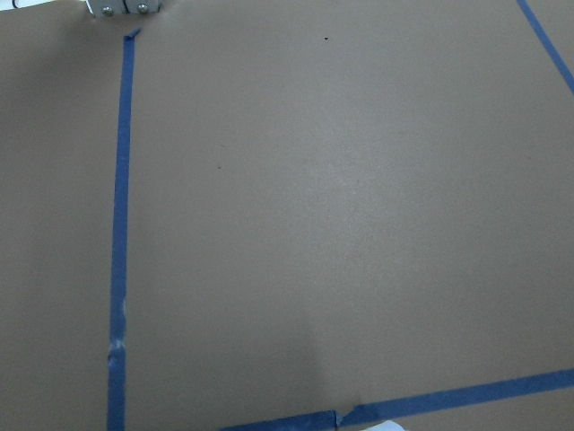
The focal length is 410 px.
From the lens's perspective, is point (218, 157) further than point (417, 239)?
Yes

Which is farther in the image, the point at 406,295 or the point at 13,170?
the point at 13,170

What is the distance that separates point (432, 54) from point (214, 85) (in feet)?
0.68

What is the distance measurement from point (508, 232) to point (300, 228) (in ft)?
0.50

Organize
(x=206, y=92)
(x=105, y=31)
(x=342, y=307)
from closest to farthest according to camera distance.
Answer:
(x=342, y=307) < (x=206, y=92) < (x=105, y=31)

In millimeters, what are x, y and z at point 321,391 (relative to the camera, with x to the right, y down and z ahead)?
(20, 106, 249)

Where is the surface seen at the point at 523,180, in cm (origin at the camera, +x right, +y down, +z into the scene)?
(18.6, -2.6, 32.7)

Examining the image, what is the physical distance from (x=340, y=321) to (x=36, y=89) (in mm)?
322

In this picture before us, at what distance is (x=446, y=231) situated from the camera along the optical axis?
0.996 ft

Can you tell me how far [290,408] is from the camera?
244 millimetres

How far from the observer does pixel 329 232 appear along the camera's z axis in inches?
11.84

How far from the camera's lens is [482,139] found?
13.62 inches

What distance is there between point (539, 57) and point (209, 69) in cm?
31.3

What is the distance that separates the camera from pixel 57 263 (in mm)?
284

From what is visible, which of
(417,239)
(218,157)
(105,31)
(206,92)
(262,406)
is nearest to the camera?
(262,406)

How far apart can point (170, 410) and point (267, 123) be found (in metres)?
0.22

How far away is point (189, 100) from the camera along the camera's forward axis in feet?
1.17

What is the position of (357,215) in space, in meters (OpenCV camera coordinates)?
(0.051, 0.001, 0.308)

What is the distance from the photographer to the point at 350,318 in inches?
10.66

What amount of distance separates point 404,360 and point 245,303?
0.11m

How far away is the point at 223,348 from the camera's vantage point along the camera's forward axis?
0.851ft

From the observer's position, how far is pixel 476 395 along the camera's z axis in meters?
0.25

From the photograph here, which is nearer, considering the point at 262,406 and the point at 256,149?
the point at 262,406
